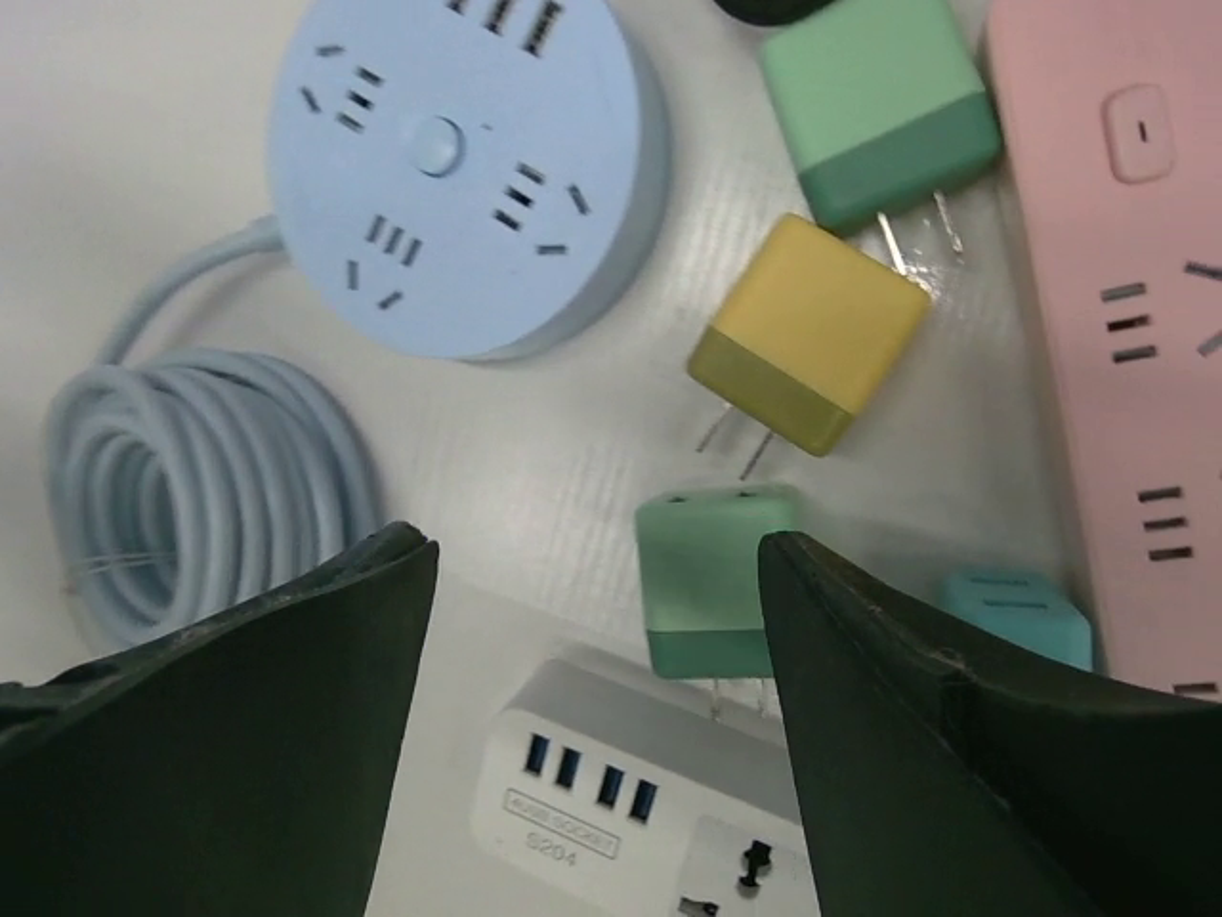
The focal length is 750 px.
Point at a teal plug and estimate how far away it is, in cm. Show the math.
Pixel: (697, 535)
Edges: (718, 490), (718, 677)
Size in pixels = 677 − 490 = 187 px
True size ≈ 4.7 cm
Distance = focal length × true size / size in pixels = 750 × 4.7 / 187 = 18.9 cm
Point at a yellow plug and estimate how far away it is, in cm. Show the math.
Pixel: (816, 323)
Edges: (754, 417), (861, 254)
Size in pixels = √((861 − 754)² + (417 − 254)²) = 195 px
True size ≈ 4.3 cm
Distance = focal length × true size / size in pixels = 750 × 4.3 / 195 = 16.5 cm
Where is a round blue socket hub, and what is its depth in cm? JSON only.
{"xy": [468, 157], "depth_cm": 18.9}
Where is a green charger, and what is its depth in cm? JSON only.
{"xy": [881, 96], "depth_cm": 16.1}
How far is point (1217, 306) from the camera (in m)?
0.146
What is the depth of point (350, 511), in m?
0.231
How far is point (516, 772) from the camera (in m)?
0.206
